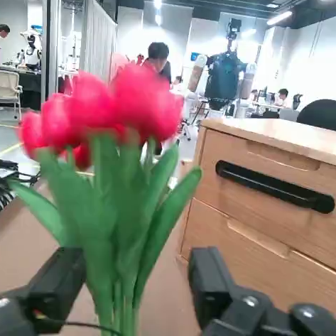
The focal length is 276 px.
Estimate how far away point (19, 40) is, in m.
5.954
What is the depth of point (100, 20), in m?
5.779
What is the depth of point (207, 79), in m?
2.338
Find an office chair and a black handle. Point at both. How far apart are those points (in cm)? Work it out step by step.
Office chair: pixel (4, 89), depth ≈ 466.2 cm
Black handle: pixel (274, 187), depth ≈ 43.5 cm
Gap in the image plane ≈ 313.0 cm
Depth gap = 466.2 − 43.5 = 422.7 cm
Distance = √(gap in the image plane² + depth gap²) = √(313.0² + 422.7²) = 526.0 cm
